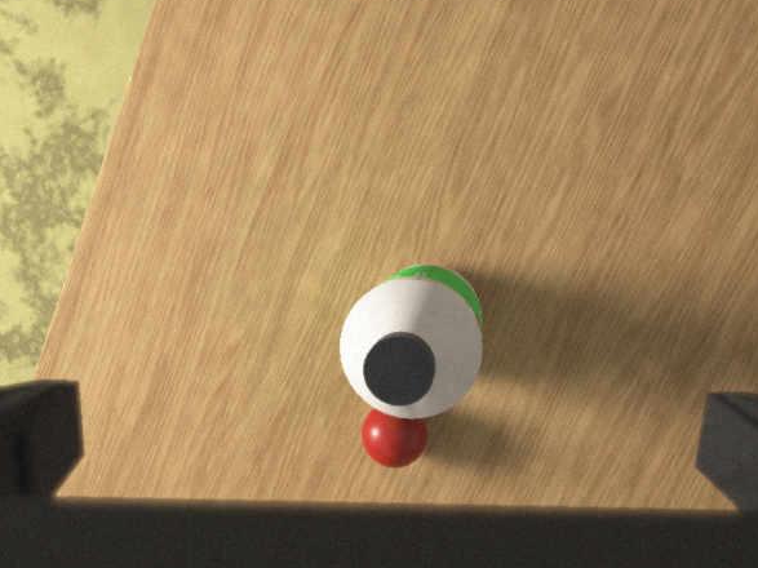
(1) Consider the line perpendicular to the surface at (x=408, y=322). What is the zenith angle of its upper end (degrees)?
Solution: ~56°.
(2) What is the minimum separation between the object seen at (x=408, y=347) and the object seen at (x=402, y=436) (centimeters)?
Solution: ~1.9cm.
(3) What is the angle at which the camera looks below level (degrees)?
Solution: ~80°.
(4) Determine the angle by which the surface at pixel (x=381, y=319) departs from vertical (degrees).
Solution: ~34°.
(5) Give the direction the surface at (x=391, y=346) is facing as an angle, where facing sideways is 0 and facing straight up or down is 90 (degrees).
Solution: ~90°.
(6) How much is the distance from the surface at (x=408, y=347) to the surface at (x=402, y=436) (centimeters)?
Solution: ~14.7cm.
